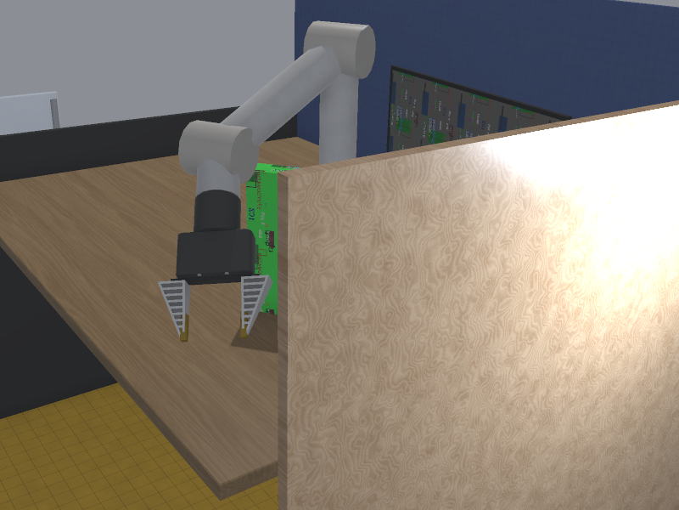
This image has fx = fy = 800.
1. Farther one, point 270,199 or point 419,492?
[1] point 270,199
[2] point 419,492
[1] point 270,199
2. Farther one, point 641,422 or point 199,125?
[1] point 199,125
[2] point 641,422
[2] point 641,422
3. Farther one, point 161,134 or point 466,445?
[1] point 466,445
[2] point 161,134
[2] point 161,134
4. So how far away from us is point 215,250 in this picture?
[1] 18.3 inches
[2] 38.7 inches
[2] 38.7 inches
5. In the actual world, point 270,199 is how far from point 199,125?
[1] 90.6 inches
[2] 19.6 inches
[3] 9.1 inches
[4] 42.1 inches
[2] 19.6 inches
